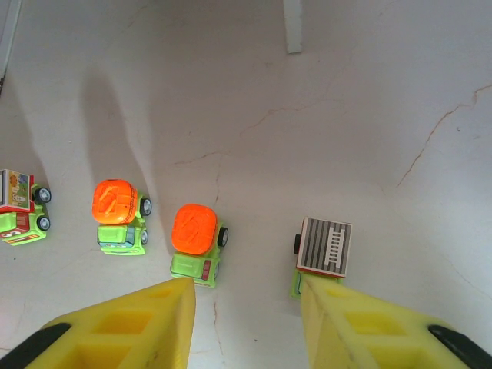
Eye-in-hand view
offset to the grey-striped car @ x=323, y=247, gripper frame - right by 4.0 centimetres / down by 3.1 centimetres / forward by 6.1 centimetres
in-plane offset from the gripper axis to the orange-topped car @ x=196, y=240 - left by 3.0 centimetres / down by 3.7 centimetres
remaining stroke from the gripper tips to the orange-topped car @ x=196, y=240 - 7.5 centimetres
